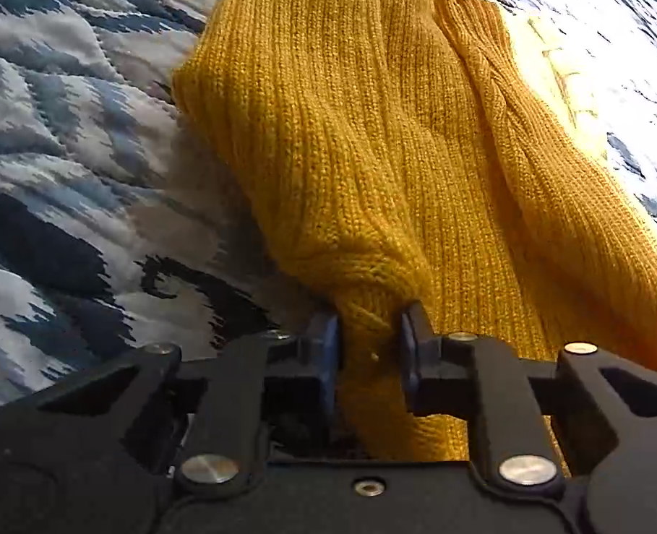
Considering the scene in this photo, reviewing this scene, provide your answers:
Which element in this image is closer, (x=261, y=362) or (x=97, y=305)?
(x=261, y=362)

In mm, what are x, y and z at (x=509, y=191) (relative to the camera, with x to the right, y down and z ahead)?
(73, -30, 209)

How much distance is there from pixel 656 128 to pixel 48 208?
1.826ft

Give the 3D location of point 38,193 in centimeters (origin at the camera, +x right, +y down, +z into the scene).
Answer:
(-9.7, -2.1, 16.0)

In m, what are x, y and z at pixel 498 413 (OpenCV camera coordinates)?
(0.025, 0.023, 0.076)

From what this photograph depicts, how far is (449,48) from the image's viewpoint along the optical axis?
23.1 cm

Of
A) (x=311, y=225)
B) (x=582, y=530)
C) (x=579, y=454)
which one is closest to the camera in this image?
(x=582, y=530)

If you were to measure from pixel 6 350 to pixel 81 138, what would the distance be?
8.1cm

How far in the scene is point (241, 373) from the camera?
0.09 metres

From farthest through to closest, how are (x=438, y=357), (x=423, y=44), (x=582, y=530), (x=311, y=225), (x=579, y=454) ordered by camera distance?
(x=423, y=44) → (x=311, y=225) → (x=438, y=357) → (x=579, y=454) → (x=582, y=530)

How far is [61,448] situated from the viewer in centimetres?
6.5

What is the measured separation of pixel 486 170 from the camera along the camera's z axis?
210 millimetres

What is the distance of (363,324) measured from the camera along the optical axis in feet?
0.47

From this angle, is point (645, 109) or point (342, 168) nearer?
point (342, 168)

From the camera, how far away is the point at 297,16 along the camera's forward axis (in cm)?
18.2

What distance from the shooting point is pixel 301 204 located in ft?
0.50

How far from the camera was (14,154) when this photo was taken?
0.16 m

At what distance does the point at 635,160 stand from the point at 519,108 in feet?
0.87

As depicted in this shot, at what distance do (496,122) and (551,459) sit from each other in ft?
0.59

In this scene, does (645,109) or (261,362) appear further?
(645,109)

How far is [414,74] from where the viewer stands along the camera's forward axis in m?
0.21

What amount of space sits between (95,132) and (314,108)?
3.25 inches

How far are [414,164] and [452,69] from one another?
6.6 centimetres
